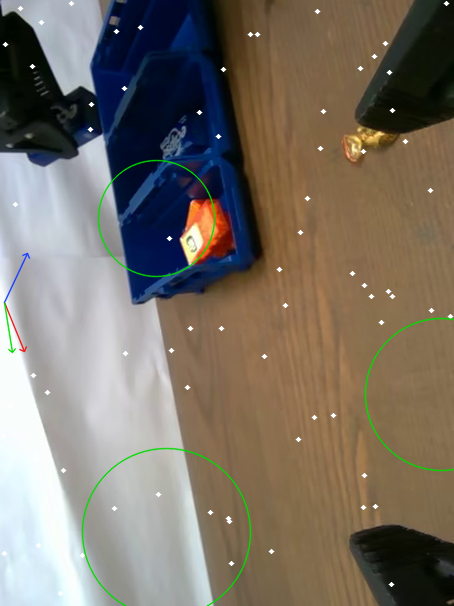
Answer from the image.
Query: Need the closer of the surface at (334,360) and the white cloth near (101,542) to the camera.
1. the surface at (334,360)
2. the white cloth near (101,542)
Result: 1
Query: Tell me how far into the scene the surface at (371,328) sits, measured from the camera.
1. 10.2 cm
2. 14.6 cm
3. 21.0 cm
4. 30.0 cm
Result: 4
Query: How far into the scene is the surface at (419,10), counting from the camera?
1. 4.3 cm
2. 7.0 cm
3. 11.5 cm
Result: 2
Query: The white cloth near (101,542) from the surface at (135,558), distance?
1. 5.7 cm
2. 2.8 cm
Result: 1
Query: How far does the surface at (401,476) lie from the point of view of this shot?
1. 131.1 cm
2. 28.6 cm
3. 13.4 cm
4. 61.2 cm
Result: 2
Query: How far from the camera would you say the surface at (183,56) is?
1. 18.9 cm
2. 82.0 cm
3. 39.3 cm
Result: 3
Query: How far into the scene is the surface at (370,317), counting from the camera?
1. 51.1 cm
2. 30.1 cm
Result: 2
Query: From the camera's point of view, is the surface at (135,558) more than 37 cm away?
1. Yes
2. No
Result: 1
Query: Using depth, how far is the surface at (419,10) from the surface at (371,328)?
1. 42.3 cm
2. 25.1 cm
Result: 2
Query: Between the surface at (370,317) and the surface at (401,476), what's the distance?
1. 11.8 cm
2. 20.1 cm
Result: 1
